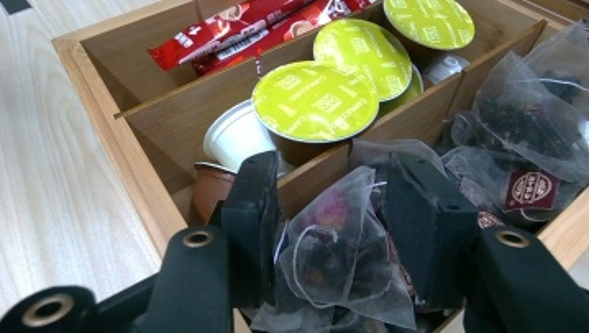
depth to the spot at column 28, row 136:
24.8 centimetres
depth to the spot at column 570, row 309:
5.0 centimetres
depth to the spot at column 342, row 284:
12.0 centimetres
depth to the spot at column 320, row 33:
18.2 centimetres
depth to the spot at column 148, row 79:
22.3 centimetres
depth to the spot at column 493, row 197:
15.9 centimetres
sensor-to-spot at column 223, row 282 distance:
5.8 centimetres
